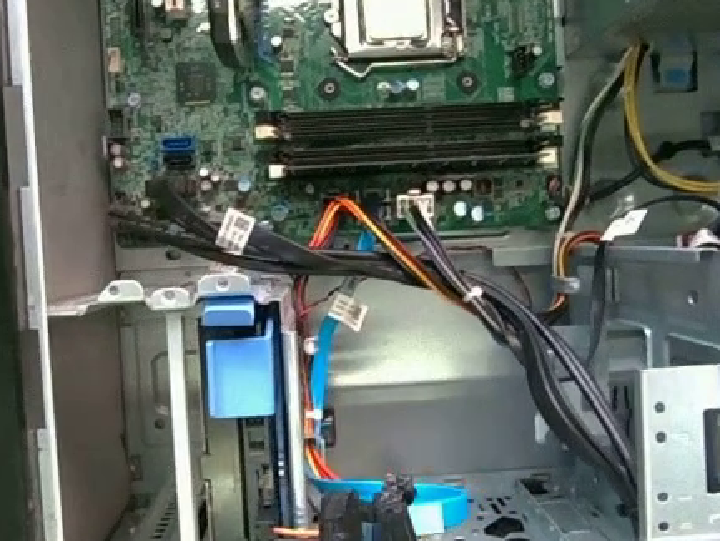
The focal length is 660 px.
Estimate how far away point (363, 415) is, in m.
0.376
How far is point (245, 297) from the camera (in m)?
0.218
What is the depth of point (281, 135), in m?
0.342
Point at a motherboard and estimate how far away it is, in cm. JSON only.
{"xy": [330, 24], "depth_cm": 35.2}
